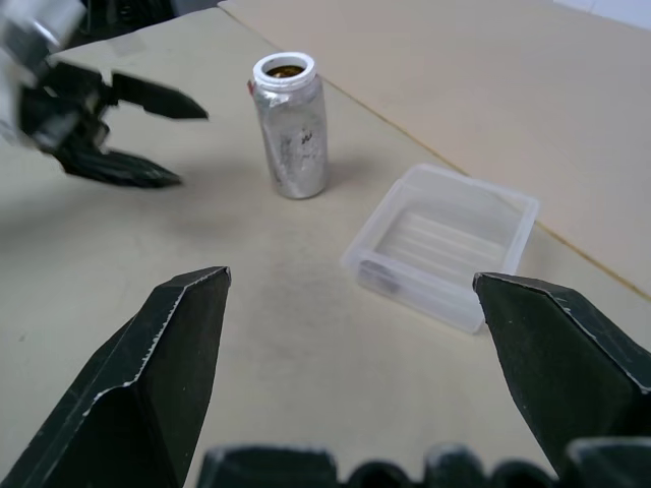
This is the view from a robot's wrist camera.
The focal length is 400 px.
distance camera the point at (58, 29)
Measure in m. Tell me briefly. The point at (58, 29) appears at a camera distance of 0.24 meters.
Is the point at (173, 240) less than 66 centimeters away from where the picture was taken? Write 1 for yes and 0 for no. 1
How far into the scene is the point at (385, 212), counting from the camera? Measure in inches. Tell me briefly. The depth of the point at (385, 212) is 12 inches.
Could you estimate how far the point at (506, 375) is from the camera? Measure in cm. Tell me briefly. The point at (506, 375) is at a depth of 9 centimeters.
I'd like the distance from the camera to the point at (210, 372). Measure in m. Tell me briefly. The camera sees the point at (210, 372) at a depth of 0.09 meters.
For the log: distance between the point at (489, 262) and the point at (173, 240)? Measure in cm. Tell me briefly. The 3D distance between the point at (489, 262) and the point at (173, 240) comes to 24 centimeters.
